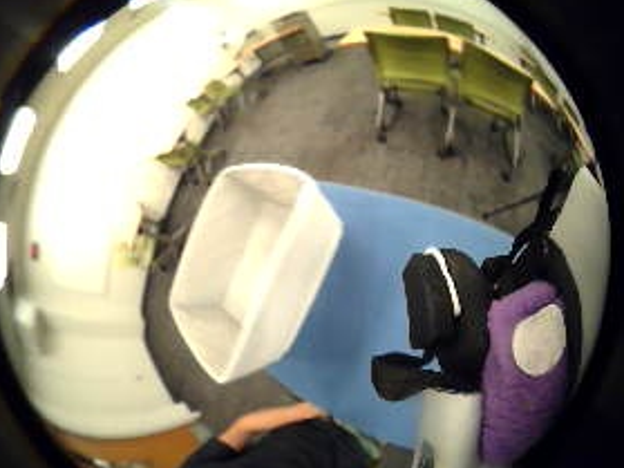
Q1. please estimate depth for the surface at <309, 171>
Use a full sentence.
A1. The depth of the surface at <309, 171> is 1.31 m.

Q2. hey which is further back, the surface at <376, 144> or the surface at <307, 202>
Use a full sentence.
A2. Comparing the surface at <307, 202> and the surface at <376, 144>, the more distant object is the surface at <376, 144>.

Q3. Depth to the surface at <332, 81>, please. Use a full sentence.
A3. The surface at <332, 81> lies at roughly 1.64 m from the camera.

